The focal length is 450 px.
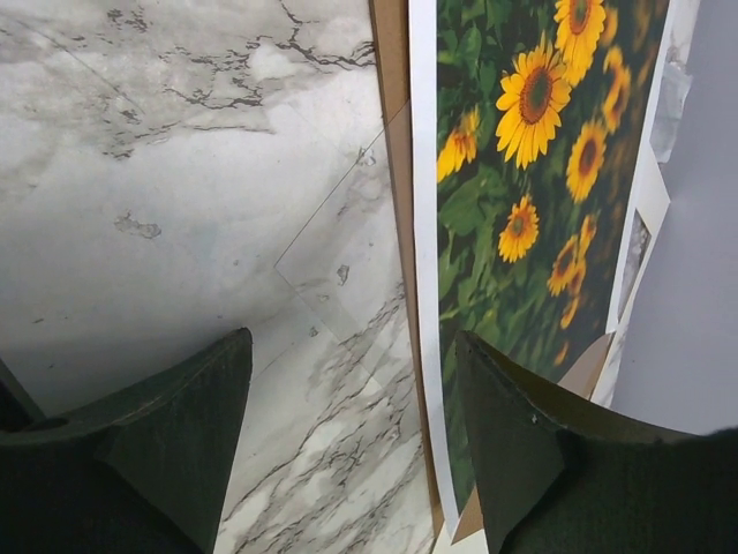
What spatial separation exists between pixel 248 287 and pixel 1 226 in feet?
0.217

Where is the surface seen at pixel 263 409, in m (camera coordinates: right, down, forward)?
(-0.041, 0.047, 0.168)

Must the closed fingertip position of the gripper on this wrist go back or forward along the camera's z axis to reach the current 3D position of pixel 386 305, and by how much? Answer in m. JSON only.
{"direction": "forward", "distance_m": 0.054}

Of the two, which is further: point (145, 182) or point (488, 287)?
point (488, 287)

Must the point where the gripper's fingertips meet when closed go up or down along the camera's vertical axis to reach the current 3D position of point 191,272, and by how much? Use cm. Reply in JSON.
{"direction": "up", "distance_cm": 2.2}

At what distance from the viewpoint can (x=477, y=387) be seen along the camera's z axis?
115mm

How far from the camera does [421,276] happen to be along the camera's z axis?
0.692 ft

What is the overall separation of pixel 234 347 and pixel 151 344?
2.4 cm

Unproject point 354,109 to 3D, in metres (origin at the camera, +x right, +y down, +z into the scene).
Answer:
(-0.007, -0.062, 0.160)

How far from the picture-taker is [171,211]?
12.4 centimetres

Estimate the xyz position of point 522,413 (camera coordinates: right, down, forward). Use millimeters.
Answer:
(27, 24, 82)

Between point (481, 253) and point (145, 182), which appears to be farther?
point (481, 253)

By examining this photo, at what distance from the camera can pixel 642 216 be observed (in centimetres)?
44.9

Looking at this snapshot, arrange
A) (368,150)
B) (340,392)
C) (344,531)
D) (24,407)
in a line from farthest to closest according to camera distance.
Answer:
1. (344,531)
2. (340,392)
3. (368,150)
4. (24,407)

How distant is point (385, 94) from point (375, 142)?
1.8 cm

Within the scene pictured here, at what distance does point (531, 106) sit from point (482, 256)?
83mm

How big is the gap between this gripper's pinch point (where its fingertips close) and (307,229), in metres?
0.042

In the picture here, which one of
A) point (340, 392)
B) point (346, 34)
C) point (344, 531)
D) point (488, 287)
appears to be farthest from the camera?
point (488, 287)

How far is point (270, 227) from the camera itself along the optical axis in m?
0.148

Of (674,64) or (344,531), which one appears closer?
(344,531)

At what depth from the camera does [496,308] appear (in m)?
0.274

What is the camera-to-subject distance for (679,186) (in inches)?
19.57

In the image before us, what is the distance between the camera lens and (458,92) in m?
0.193

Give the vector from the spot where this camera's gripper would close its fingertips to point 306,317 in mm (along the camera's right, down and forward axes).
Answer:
(-18, -5, 21)

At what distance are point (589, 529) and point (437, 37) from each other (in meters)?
0.171

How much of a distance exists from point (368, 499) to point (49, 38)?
22.7cm

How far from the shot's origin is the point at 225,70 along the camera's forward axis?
12.4 cm
